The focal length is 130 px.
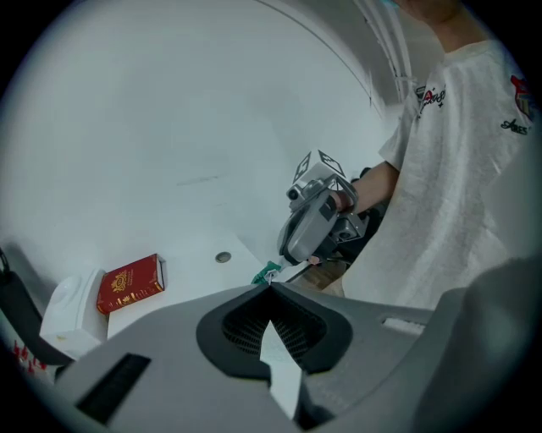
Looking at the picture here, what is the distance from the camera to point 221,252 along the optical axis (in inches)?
21.14

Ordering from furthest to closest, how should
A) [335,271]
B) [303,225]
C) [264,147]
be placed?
1. [335,271]
2. [264,147]
3. [303,225]

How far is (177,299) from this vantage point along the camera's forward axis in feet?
1.031

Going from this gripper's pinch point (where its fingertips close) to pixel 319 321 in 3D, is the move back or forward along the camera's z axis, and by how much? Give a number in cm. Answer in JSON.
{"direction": "back", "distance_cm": 6.0}

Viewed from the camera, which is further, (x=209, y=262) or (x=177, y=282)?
(x=209, y=262)

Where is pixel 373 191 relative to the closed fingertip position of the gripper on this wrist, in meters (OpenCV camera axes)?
(0.229, -0.117, 0.142)

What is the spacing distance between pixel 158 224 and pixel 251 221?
0.434 m

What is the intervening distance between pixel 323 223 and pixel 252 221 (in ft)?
1.869

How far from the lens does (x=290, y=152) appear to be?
2.192ft

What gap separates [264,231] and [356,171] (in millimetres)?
1346

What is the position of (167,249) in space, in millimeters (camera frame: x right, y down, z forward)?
(-445, 130, 450)

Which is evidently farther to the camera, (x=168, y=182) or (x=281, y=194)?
(x=281, y=194)

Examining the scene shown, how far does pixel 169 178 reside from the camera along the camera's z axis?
381 mm

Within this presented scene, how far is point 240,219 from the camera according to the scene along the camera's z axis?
0.632 metres

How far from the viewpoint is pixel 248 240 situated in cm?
71.5

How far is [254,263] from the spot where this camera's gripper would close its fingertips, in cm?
40.3

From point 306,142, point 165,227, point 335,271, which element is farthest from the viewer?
point 335,271

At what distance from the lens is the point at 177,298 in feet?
1.048

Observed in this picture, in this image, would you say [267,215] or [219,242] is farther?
[267,215]

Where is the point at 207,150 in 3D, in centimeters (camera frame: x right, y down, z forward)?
(-24.7, -25.9, 42.6)

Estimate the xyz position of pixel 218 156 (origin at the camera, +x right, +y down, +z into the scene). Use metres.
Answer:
(-0.211, -0.251, 0.462)

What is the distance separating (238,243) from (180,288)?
30.8cm

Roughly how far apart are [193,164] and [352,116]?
1.442 meters

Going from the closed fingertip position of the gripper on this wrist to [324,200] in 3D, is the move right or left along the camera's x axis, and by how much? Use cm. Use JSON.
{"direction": "right", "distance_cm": 5.8}

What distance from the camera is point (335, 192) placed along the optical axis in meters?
0.176

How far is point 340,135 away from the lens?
914mm

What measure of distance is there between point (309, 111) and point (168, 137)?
2.495 feet
